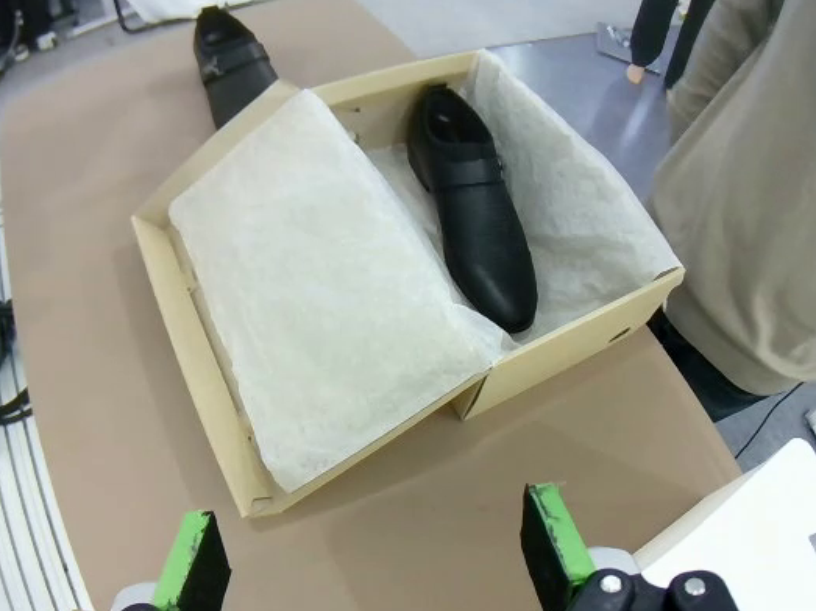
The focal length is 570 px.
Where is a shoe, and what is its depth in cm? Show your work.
Position in the image: (453, 158)
Opposite edges: (440, 220), (509, 198)
Apparent size = √((509 − 440)² + (220 − 198)²) = 72 px
Actual size ≈ 7.0 cm
Depth = focal length × actual size ÷ apparent size = 570 × 7.0 ÷ 72 = 55.4 cm
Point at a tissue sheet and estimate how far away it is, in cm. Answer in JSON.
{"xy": [345, 334], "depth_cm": 44.4}
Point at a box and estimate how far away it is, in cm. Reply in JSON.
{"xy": [370, 103], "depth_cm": 55.2}
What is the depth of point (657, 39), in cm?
200.1
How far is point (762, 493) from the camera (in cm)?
33.4
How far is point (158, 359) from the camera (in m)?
0.513
